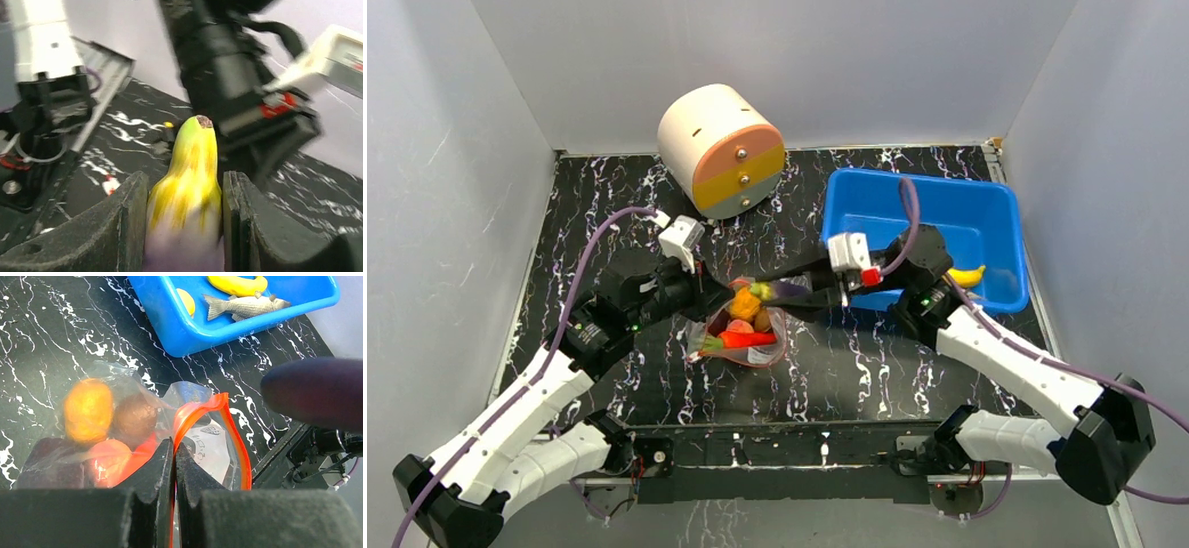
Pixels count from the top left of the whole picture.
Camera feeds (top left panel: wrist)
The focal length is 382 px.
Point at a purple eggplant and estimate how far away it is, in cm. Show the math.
Pixel: (184, 262)
Opposite edges: (147, 227), (219, 229)
Apparent span = sqrt((219 - 147)^2 + (229 - 227)^2) = 72 px
Actual span: about 2.4 cm
Distance = focal length * actual span / apparent span = 382 * 2.4 / 72 = 12.7 cm
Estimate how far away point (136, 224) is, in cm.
12.3
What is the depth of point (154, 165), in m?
0.615
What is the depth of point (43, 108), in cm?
43.0
